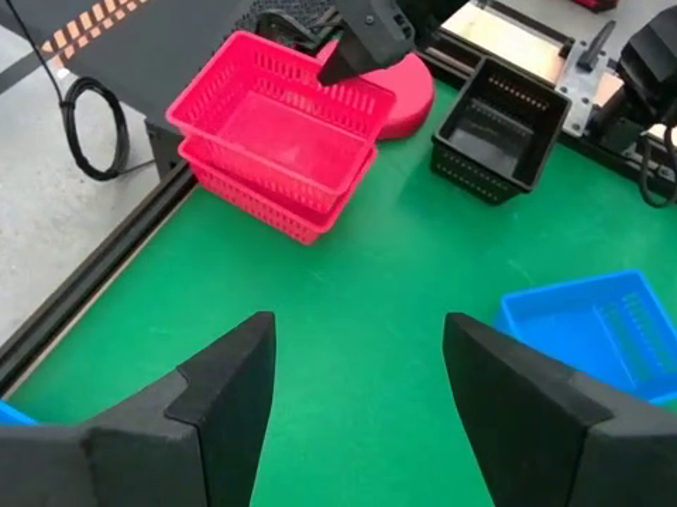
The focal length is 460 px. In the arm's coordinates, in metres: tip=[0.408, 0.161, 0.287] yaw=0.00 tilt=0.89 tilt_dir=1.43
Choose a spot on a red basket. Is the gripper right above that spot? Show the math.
Red basket: pixel (285, 128)
Spot straight below the gripper: (275, 467)
Error right in the picture: about -0.008 m, after correcting for the viewing angle (in raw pixels, the point is right of the landing spot)
Error up in the picture: about 0.309 m
Picture right, in the arm's axes = (cos(yaw), sin(yaw)) = (cos(0.00), sin(0.00)) = (1.000, 0.000)
Picture up, in the arm's axes = (-sin(yaw), cos(yaw)) = (0.000, 1.000)
Move = error right * picture right + error up * picture up = -0.008 * (1.000, 0.000) + 0.309 * (0.000, 1.000) = (-0.008, 0.309) m
New position = tip + move = (0.408, 0.161) + (-0.008, 0.309) = (0.400, 0.470) m
Length of the move = sqrt((-0.008)^2 + 0.309^2) = 0.309 m
Lined up (within 0.02 m)? 0.309 >= 0.02, so no
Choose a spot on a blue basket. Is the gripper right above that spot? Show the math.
Blue basket: pixel (593, 321)
Spot straight below the gripper: (275, 467)
Error right in the picture: about 0.305 m
Error up in the picture: about 0.132 m
Picture right, in the arm's axes = (cos(yaw), sin(yaw)) = (cos(0.00), sin(0.00)) = (1.000, 0.000)
Picture up, in the arm's axes = (-sin(yaw), cos(yaw)) = (0.000, 1.000)
Move = error right * picture right + error up * picture up = 0.305 * (1.000, 0.000) + 0.132 * (0.000, 1.000) = (0.305, 0.132) m
New position = tip + move = (0.408, 0.161) + (0.305, 0.132) = (0.713, 0.293) m
Length of the move = sqrt(0.305^2 + 0.132^2) = 0.332 m
Lined up (within 0.02 m)? 0.332 >= 0.02, so no
